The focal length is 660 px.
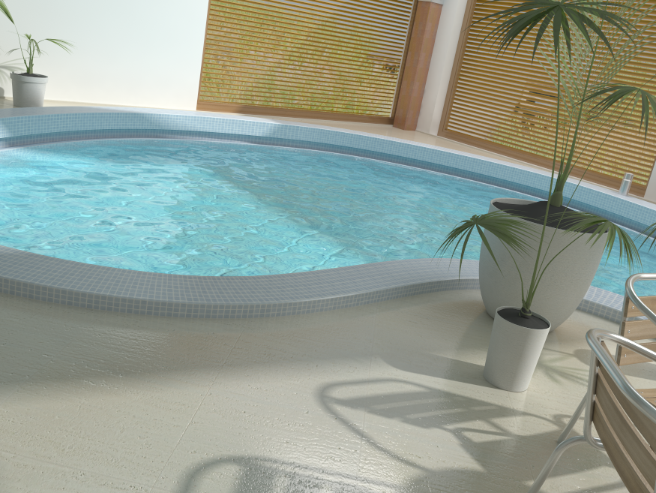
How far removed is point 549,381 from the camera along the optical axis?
3.22 m

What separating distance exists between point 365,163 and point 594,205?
3088mm

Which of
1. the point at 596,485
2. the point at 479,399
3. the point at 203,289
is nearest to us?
the point at 596,485

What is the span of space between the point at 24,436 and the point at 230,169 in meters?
5.68

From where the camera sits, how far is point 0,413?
2.23 metres

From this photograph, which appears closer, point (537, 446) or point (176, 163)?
point (537, 446)

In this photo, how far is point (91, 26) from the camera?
8.30 metres

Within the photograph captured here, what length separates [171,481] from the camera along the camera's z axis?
2067 mm

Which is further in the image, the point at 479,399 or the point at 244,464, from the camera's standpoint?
the point at 479,399

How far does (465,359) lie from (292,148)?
6.75 metres

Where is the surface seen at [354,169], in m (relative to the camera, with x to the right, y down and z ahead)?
(0.35, -1.04, 8.93)

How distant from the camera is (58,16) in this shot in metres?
8.03

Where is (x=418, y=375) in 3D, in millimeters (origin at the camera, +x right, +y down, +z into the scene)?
(412, 586, 3040)

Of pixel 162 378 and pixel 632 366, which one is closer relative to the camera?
pixel 162 378

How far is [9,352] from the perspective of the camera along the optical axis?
2.60 meters

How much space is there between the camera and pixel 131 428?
228 cm

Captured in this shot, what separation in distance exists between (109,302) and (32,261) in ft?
1.74

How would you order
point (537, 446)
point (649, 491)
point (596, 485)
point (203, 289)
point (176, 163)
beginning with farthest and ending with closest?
point (176, 163) → point (203, 289) → point (537, 446) → point (596, 485) → point (649, 491)

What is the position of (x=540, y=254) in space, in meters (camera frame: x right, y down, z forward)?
(1.12, 0.04, 3.51)

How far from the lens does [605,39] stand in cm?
234

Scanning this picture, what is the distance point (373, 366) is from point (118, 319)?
3.91ft

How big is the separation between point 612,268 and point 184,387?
16.6 feet

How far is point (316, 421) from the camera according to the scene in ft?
8.31
